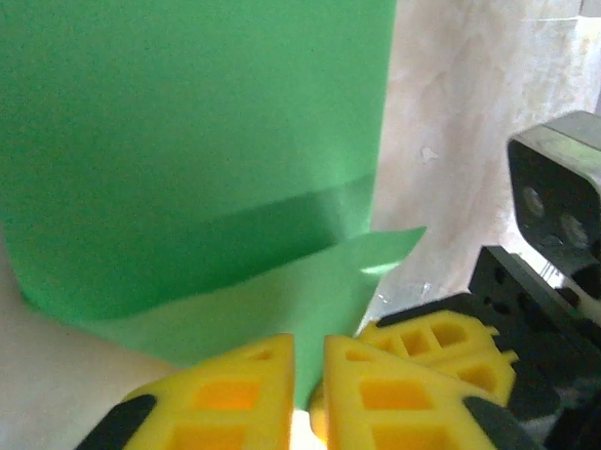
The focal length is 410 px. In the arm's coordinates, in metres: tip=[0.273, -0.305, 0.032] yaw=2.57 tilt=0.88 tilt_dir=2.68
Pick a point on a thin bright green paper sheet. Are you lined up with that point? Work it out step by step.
Thin bright green paper sheet: pixel (186, 106)
Going straight down, the gripper lands at: (260, 326)
Error right in the picture: about -0.014 m
Error up in the picture: about 0.057 m
Picture right, in the arm's axes = (cos(yaw), sin(yaw)) = (cos(2.57), sin(2.57)) = (-0.841, 0.541)
Picture up, in the arm's axes = (-sin(yaw), cos(yaw)) = (-0.541, -0.841)
Move = error right * picture right + error up * picture up = -0.014 * (-0.841, 0.541) + 0.057 * (-0.541, -0.841) = (-0.019, -0.056) m
New position = tip + move = (0.273, -0.305) + (-0.019, -0.056) = (0.254, -0.361) m
Distance to move = sqrt((-0.019)^2 + (-0.056)^2) = 0.059 m
Lined up (within 0.02 m)? 0.059 >= 0.02, so no
